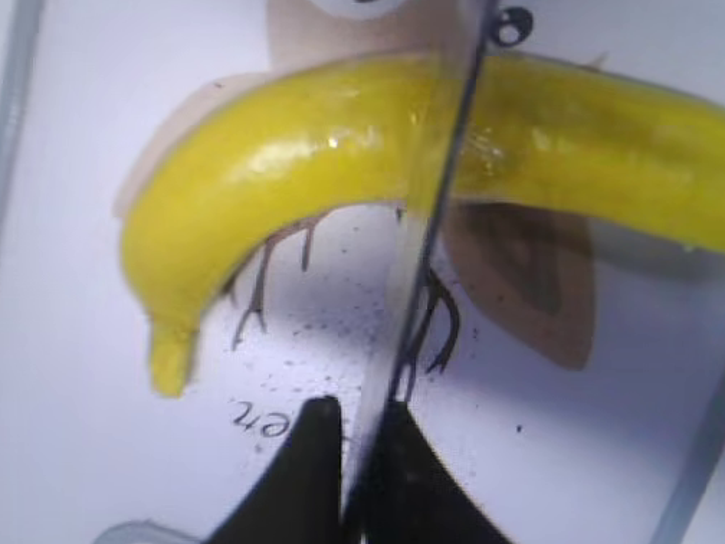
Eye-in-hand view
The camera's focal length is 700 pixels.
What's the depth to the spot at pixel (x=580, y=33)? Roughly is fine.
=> 187 millimetres
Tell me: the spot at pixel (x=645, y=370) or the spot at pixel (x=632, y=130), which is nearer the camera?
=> the spot at pixel (x=632, y=130)
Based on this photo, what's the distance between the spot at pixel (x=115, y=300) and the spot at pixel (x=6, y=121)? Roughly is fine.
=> 59 millimetres
